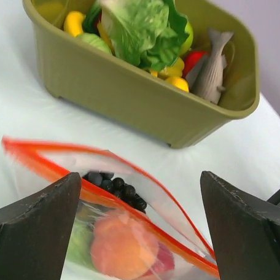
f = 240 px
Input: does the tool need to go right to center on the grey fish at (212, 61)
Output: Yes.
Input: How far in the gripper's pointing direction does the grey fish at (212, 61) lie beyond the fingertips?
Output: Approximately 14.5 inches.
